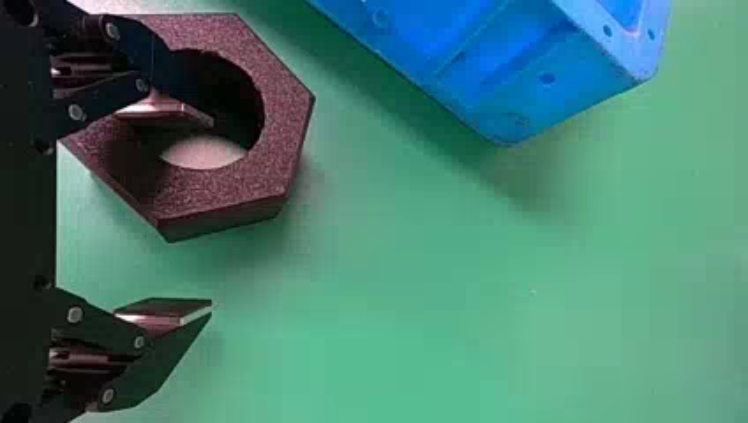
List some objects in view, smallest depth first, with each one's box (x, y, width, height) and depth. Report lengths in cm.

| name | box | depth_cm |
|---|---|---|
| dark brown hexagonal nut | [62, 14, 252, 227] | 15.5 |
| blue plastic crate | [309, 0, 361, 145] | 19.9 |

